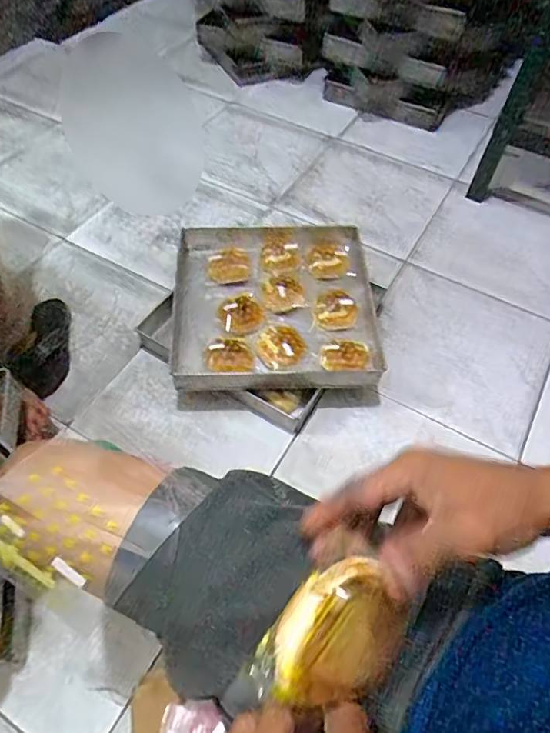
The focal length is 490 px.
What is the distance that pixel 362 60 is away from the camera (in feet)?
5.557

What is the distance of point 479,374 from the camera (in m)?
1.125

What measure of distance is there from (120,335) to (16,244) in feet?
1.941

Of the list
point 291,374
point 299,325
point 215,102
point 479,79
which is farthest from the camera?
point 215,102

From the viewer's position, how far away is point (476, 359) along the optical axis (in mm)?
1145

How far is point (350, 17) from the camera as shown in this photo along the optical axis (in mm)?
1594

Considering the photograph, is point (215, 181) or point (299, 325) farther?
point (215, 181)

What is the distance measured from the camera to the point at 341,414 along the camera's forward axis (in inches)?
41.16

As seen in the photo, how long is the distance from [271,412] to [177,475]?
612 millimetres

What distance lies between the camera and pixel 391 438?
1030 mm

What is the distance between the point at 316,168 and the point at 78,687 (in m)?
1.499

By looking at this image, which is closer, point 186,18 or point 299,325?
point 299,325

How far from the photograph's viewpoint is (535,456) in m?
1.027

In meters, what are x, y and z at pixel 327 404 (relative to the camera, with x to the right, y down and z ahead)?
(0.111, 0.082, 1.050)

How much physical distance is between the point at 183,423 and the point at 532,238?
112.9 centimetres

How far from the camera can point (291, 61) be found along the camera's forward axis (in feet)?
6.417

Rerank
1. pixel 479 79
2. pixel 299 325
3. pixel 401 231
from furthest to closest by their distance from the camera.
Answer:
pixel 479 79 → pixel 401 231 → pixel 299 325

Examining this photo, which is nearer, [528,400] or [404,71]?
[528,400]

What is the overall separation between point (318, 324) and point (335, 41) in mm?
1246

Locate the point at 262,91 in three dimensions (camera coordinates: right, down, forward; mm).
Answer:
(-53, -1168, 2085)

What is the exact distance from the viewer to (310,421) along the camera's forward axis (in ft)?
3.353

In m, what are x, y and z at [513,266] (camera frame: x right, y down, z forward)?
(0.643, -0.269, 1.333)

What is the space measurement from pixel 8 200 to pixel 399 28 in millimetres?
1319
